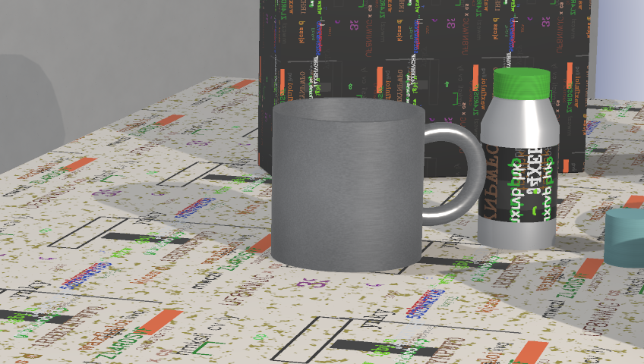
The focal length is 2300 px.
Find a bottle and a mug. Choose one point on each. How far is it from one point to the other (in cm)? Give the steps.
Bottle: at (519, 162), depth ≈ 121.1 cm
Mug: at (358, 183), depth ≈ 115.6 cm
Offset in the image plane ≈ 8.6 cm
Depth offset = 121.1 − 115.6 = 5.5 cm
Straight-line distance = √(offset in the image plane² + depth offset²) = √(8.6² + 5.5²) = 10.2 cm
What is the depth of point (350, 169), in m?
1.154
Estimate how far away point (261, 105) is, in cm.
142.5
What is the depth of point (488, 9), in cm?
139.9
